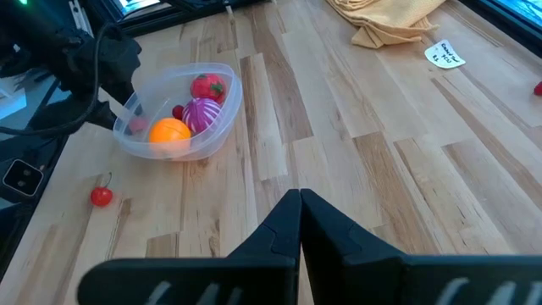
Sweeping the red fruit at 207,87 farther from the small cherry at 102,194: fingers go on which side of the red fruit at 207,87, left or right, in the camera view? left
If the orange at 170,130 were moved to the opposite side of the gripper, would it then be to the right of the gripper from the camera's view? yes
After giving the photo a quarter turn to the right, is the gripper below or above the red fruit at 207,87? below
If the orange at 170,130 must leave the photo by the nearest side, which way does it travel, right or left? left
